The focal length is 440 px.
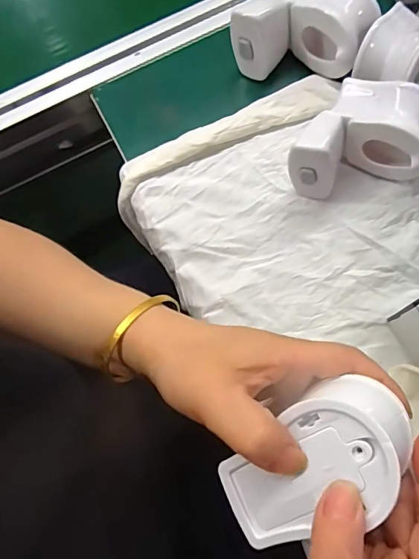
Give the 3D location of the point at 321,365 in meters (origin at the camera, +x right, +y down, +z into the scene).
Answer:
(0.064, 0.048, 0.243)

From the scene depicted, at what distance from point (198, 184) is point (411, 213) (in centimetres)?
19.1

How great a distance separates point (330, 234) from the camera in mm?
366

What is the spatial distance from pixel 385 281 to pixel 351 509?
0.670 feet

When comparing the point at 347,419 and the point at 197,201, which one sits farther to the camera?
the point at 197,201

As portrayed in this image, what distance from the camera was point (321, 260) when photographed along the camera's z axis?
1.189 feet

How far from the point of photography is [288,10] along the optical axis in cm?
37.1

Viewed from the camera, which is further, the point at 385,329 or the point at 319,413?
the point at 385,329

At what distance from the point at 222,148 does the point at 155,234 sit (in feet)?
0.330

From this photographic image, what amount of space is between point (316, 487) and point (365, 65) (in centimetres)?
32.5

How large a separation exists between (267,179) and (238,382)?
0.223m

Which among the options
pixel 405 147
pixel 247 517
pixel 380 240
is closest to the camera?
pixel 247 517

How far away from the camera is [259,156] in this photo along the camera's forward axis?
15.55 inches

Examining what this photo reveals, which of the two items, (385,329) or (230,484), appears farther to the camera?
(385,329)

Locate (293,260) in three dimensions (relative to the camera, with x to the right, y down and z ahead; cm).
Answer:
(7.3, -1.6, 36.7)

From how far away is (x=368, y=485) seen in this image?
0.662 ft

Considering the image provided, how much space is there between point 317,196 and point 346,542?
26.2cm

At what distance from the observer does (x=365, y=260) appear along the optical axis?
1.171 ft

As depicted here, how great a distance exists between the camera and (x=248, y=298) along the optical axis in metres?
0.365

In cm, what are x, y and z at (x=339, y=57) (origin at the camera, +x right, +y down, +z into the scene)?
(11.5, -19.6, 36.4)

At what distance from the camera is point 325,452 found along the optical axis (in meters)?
0.211

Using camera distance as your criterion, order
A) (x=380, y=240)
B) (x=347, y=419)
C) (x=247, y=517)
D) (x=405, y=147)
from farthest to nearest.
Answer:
1. (x=380, y=240)
2. (x=405, y=147)
3. (x=247, y=517)
4. (x=347, y=419)

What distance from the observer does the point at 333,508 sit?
0.199 metres
